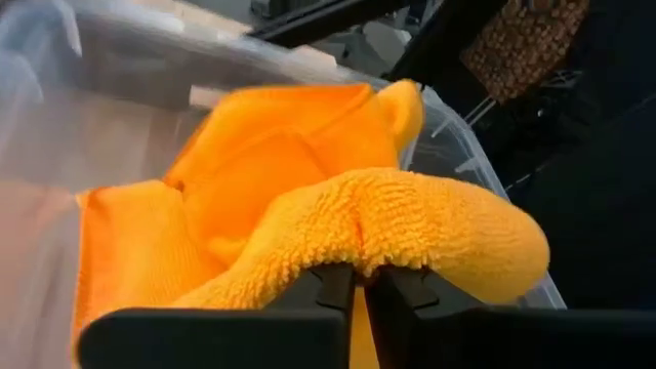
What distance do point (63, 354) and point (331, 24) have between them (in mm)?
276

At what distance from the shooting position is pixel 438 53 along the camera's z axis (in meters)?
0.285

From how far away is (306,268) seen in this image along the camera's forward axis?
8.1cm

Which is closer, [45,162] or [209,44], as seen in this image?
[209,44]

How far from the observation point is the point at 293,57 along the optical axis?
0.185m

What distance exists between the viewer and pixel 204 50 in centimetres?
16.7

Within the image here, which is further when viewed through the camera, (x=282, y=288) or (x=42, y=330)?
(x=42, y=330)

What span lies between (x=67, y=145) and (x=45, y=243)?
0.081m

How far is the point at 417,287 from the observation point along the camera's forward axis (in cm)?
6.6

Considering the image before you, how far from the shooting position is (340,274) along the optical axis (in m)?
0.072

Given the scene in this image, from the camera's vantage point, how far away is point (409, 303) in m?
0.061

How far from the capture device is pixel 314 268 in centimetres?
7.6

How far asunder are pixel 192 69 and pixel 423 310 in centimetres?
16.8

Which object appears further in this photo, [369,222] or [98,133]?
[98,133]

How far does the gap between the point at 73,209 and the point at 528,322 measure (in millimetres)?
275

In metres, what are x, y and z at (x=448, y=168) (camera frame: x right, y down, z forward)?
(0.082, -0.013, 0.231)

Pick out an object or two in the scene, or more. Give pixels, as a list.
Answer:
- orange towel [411,231]
- basket [122,113]

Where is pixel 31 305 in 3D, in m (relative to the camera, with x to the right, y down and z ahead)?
(-0.171, 0.068, 0.188)
